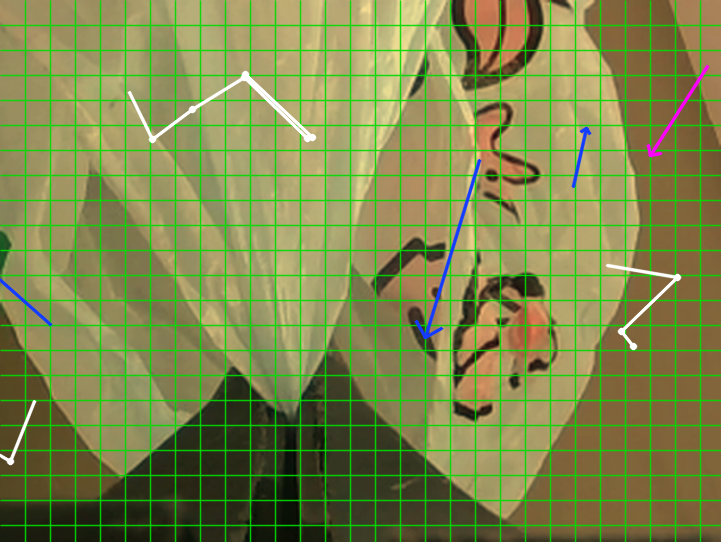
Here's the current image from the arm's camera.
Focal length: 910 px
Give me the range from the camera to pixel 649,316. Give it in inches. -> Estimated at 25.2in.
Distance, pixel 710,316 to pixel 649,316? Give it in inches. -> The distance is about 3.3in.
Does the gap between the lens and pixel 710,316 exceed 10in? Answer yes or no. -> Yes.
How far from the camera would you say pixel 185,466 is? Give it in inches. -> It's about 3.5in away.
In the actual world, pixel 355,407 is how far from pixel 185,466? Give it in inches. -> Straight line: 1.0in.
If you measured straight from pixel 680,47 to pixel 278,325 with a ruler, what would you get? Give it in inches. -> Estimated: 25.9in.
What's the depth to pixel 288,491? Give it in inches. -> Close to 3.5in.
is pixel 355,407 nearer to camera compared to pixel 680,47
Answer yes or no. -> Yes.
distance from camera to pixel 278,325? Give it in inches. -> Estimated at 4.4in.
